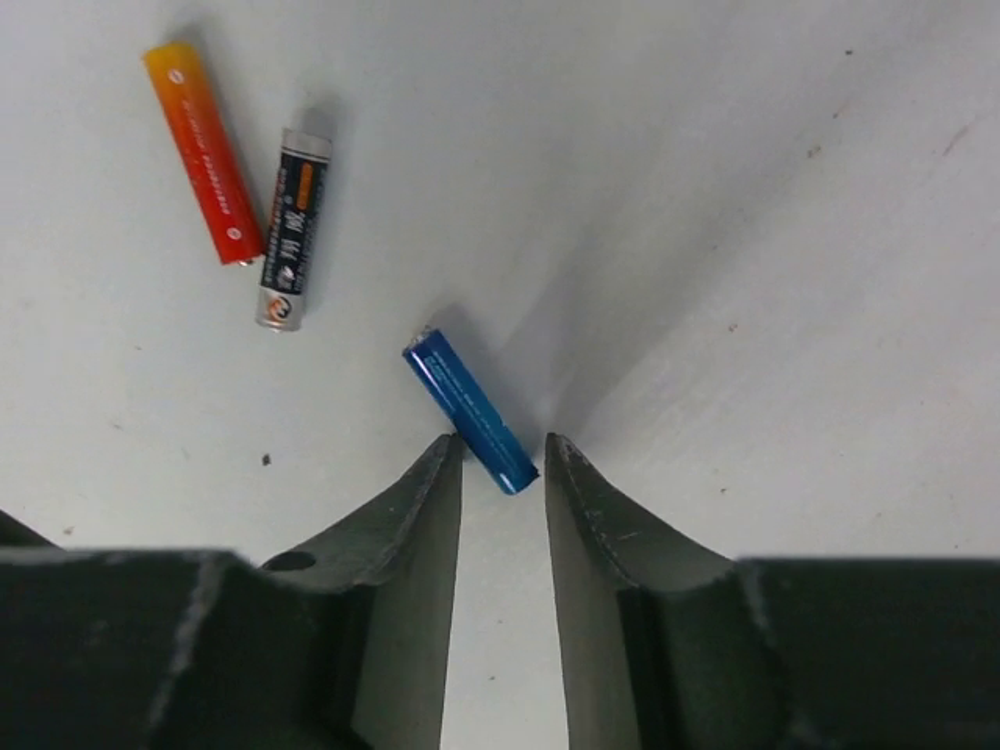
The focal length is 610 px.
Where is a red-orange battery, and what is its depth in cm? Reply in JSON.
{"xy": [175, 69], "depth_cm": 11.8}
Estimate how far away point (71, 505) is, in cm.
16.2
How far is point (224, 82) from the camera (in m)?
0.13
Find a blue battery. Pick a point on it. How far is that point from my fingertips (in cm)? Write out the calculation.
Where the fingertips would meet: pixel (501, 448), depth ≈ 14.9 cm
Blue battery: pixel (432, 358), depth ≈ 14.1 cm
Forward = object depth − fingertip depth = 14.1 − 14.9 = -0.8 cm
Right of the fingertips ≈ -1.6 cm
Down from the fingertips ≈ -2.2 cm
Distance = √(forward² + right² + down²) = √((-0.8)² + (-1.6)² + (-2.2)²) = 2.8 cm
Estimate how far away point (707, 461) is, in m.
0.16
